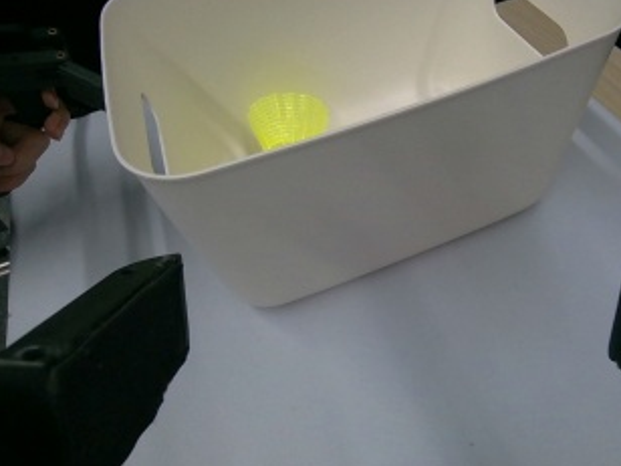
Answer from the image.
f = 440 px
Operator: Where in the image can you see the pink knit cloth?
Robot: can't see any pink knit cloth
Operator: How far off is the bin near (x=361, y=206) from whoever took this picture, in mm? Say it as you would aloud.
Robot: two hundred thirty millimetres
